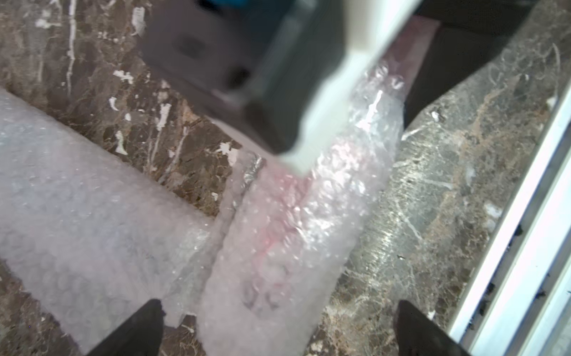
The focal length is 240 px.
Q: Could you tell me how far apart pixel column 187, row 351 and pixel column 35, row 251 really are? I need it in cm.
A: 14.0 centimeters
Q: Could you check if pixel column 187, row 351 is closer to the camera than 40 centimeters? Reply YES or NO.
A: YES
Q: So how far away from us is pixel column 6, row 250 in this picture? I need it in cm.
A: 15.7 centimeters
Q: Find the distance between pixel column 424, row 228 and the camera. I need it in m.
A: 0.184 meters
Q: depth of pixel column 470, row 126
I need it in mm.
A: 176 millimeters
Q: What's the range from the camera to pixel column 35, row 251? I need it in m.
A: 0.154 meters
